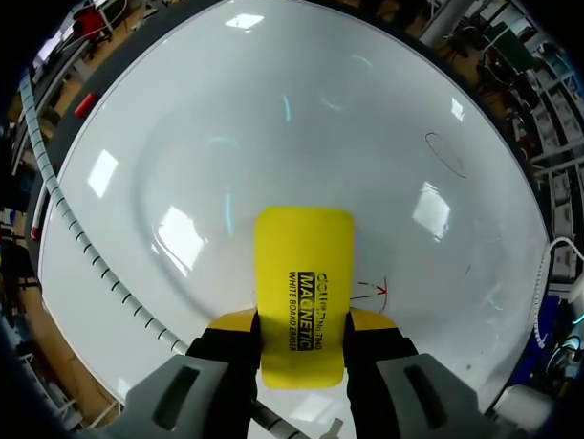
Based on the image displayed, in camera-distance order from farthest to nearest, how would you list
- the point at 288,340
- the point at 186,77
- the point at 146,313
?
the point at 186,77, the point at 146,313, the point at 288,340

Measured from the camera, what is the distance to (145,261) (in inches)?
4.56

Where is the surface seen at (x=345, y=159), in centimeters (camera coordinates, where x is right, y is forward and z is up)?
(3.7, 13.4, 4.3)

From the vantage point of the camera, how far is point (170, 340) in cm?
11.0

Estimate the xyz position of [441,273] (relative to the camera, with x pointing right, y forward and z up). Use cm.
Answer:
(12.3, 12.9, -4.4)

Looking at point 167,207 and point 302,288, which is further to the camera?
point 167,207

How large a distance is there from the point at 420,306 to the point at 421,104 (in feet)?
0.625

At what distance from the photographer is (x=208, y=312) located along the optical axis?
0.380 ft

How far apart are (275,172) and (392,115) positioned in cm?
11.5

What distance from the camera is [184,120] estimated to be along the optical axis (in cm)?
13.0

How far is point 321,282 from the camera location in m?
0.087

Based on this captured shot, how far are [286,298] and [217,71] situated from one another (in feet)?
0.625

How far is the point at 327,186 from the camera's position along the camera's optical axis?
0.429ft

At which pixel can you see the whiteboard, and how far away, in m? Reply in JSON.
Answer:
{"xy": [229, 112], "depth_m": 0.133}

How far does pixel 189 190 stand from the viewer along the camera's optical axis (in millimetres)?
124

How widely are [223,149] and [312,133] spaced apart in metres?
0.064

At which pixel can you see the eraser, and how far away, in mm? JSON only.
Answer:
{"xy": [305, 265], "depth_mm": 87}

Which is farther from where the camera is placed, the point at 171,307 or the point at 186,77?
the point at 186,77

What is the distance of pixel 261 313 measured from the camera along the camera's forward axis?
87 millimetres
